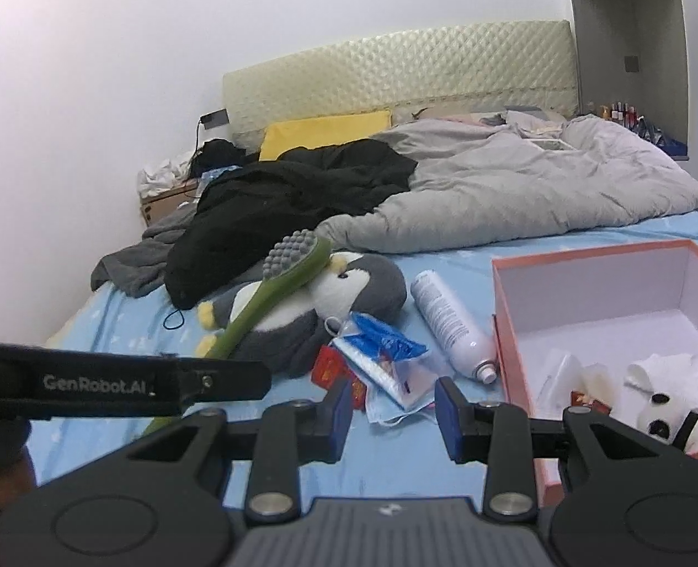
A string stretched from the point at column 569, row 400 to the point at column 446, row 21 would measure 195.9 cm.
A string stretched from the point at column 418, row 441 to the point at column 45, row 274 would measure 163.0 cm.
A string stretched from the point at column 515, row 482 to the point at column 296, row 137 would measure 195.6 cm.
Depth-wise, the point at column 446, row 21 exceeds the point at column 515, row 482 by 164.0 cm.
